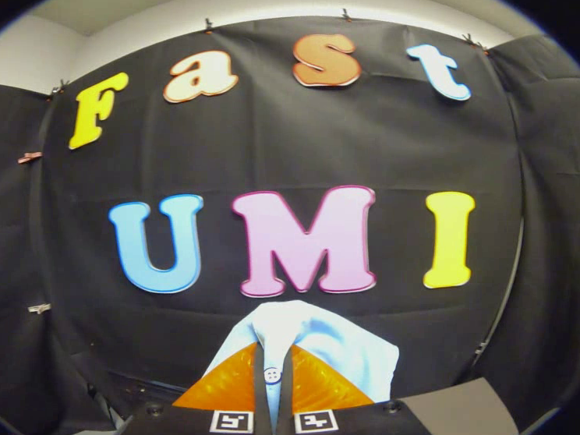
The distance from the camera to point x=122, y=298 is 26 in.
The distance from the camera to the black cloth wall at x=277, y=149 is 25 in.
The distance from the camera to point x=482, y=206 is 23 in.
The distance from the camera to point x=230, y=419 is 2 in.
